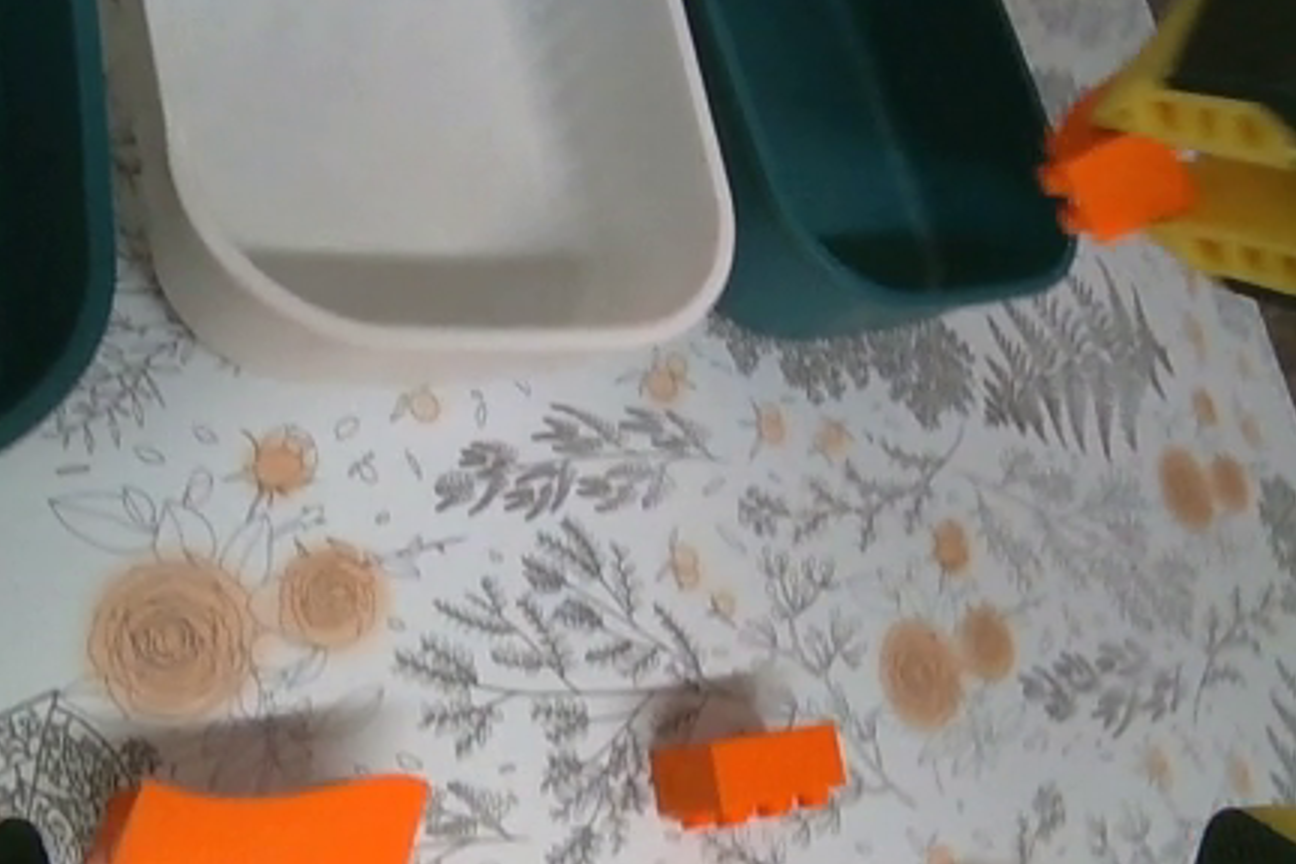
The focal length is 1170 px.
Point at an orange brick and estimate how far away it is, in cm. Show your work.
Position in the image: (748, 772)
Edges: (654, 792), (844, 764)
Size in pixels = √((844 − 654)² + (792 − 764)²) = 192 px
Physical size ≈ 5.7 cm
Distance from the camera = focal length × physical size / size in pixels = 1170 × 5.7 / 192 = 34.7 cm
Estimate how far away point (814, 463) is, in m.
0.425
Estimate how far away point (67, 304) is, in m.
0.244
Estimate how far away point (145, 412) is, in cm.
30.1
